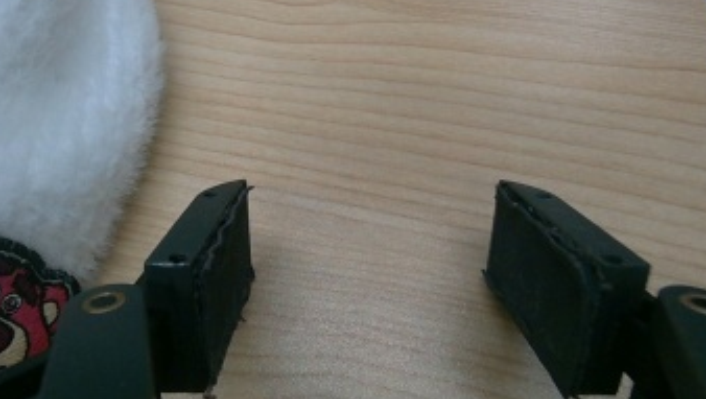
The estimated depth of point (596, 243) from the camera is 72 millimeters.
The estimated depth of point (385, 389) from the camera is 101 millimeters.
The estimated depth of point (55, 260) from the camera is 109 millimeters.
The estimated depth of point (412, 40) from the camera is 151 millimeters.
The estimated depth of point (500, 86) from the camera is 142 millimeters.
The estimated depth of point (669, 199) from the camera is 124 millimeters.
